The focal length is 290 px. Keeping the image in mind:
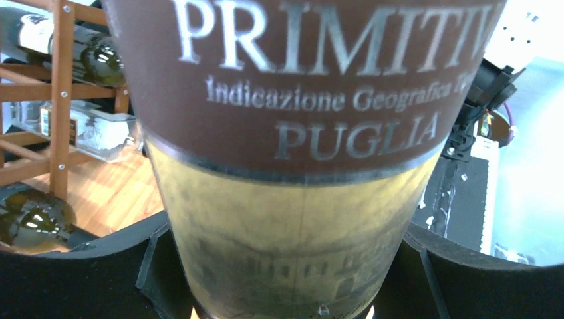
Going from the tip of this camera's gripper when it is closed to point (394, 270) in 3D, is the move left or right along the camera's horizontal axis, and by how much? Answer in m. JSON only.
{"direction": "right", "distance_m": 0.037}

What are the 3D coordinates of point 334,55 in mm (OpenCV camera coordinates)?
(7, -16, 42)

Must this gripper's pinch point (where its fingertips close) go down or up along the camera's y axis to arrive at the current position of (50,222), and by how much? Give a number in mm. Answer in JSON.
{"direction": "down", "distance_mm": 56}

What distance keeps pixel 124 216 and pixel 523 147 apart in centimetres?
70.5

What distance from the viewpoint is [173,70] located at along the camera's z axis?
0.154 ft

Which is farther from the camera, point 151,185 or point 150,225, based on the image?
point 151,185

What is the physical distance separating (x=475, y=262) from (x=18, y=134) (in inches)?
23.23

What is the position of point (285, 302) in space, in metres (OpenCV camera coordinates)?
(0.000, 0.036, 0.074)

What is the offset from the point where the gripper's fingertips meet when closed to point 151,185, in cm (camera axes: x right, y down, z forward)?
(-22.8, 2.1, 33.4)

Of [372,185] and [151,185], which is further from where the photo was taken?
[151,185]

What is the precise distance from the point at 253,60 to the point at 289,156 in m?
0.017

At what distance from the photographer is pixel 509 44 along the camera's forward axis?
1.275 feet

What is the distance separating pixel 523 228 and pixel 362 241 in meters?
0.527

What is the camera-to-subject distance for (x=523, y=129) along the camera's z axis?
0.539m

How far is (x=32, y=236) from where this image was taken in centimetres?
34.4

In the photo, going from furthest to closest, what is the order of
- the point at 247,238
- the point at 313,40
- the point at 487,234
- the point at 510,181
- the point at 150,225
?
the point at 510,181 > the point at 487,234 > the point at 150,225 > the point at 247,238 > the point at 313,40

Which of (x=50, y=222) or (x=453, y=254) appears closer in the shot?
(x=453, y=254)

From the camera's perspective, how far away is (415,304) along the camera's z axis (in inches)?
3.25

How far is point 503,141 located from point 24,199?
2.484ft

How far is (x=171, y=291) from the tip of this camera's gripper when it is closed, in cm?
7.0

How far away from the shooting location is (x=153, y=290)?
0.084 metres

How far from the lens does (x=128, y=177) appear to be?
0.490 meters

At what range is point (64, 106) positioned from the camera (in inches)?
14.56

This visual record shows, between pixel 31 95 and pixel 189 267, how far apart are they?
1.286 ft

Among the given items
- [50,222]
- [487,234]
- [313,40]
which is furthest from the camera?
[487,234]

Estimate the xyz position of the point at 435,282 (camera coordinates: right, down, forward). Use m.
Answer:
(0.037, 0.030, 0.071)

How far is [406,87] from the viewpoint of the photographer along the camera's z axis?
0.154 ft
